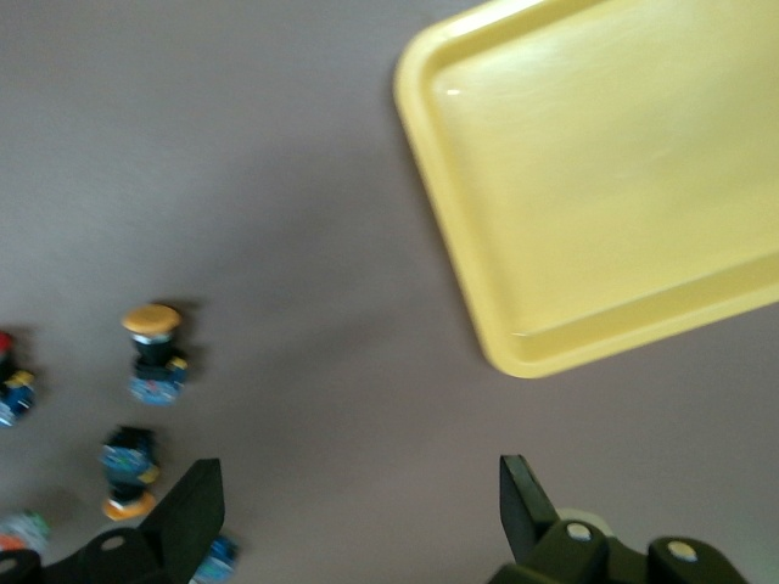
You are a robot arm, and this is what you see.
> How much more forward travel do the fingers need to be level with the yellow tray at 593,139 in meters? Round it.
Roughly 0.19 metres ahead of the tips.
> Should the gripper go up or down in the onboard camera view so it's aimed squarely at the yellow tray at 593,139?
Up, in the camera frame.
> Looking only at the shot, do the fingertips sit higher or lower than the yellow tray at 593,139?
In the shot, the fingertips appear lower than the yellow tray at 593,139.
